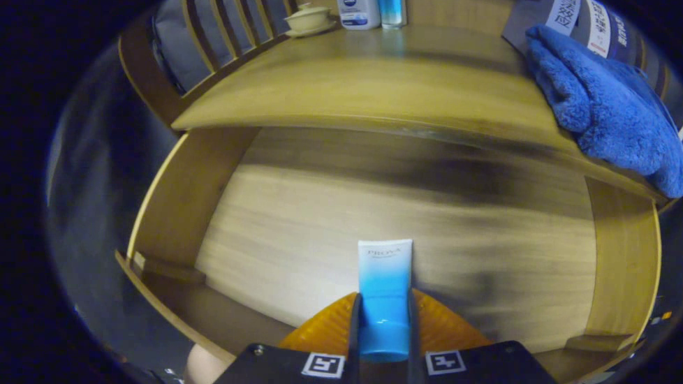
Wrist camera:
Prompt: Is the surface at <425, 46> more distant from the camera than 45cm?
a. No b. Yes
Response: a

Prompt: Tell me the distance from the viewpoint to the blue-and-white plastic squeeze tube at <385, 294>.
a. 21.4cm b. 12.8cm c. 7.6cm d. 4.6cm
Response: b

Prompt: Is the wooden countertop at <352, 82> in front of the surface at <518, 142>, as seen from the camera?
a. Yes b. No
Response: b

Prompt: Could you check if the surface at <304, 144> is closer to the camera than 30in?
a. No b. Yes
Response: b

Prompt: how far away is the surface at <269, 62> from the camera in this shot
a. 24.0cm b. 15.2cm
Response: a

